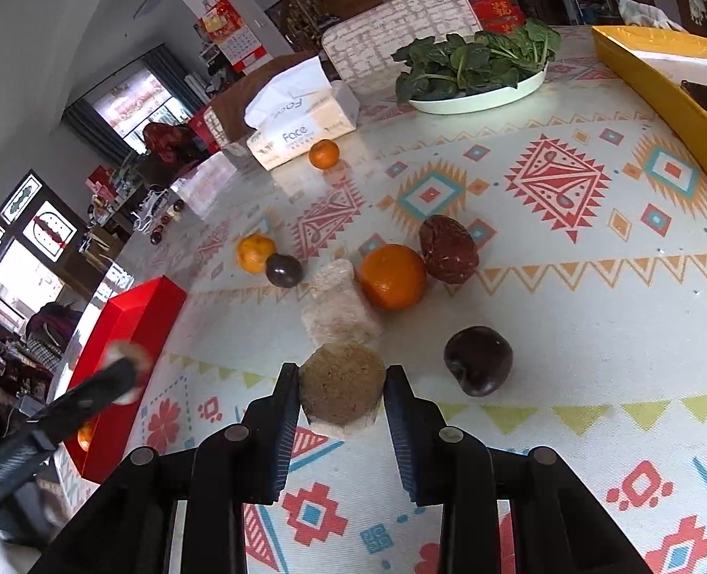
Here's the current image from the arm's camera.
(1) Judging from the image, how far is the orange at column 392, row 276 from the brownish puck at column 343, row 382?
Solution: 0.062 meters.
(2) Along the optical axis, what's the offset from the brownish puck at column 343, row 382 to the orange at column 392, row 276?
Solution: 0.043 meters.
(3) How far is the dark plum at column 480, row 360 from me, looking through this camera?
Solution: 0.109 meters.
